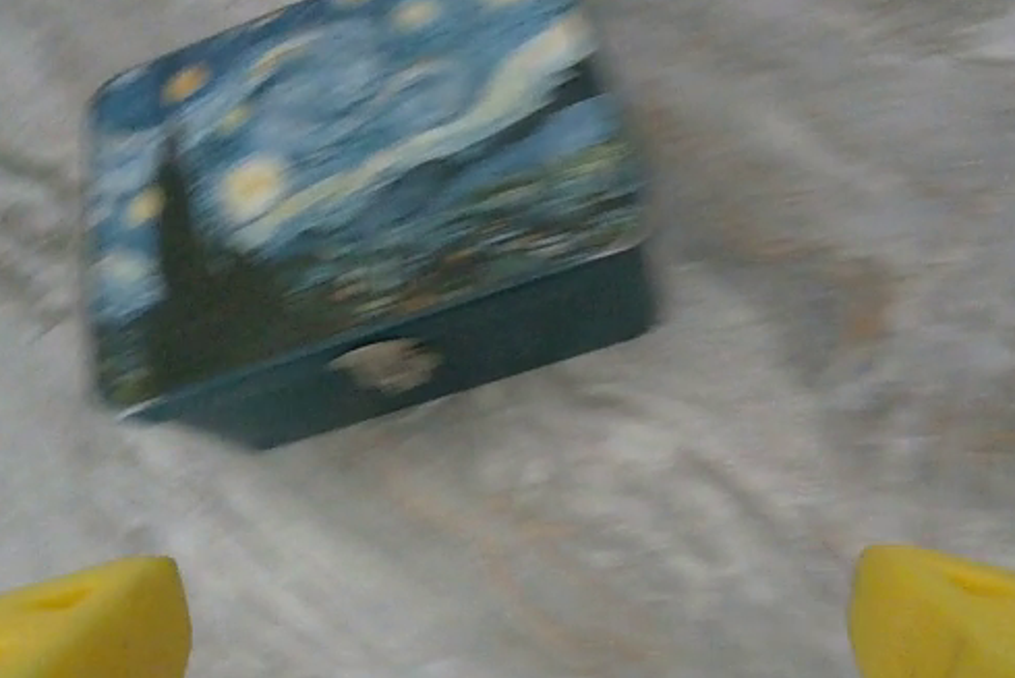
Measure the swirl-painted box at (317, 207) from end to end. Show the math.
Actual span ≈ 17.4 cm
Endpoints: (88, 278), (620, 114)
Apparent span = sqrt((620 - 88)^2 + (278 - 114)^2) = 557 px
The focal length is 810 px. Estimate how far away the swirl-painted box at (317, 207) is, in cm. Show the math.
Distance from the camera = focal length * actual span / apparent span = 810 * 17.4 / 557 = 25.3 cm
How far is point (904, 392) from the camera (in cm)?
25.1
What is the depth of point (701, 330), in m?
0.28
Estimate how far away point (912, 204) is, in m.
0.27
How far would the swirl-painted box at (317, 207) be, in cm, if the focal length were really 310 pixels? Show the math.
Distance from the camera = focal length * actual span / apparent span = 310 * 17.4 / 557 = 9.7 cm
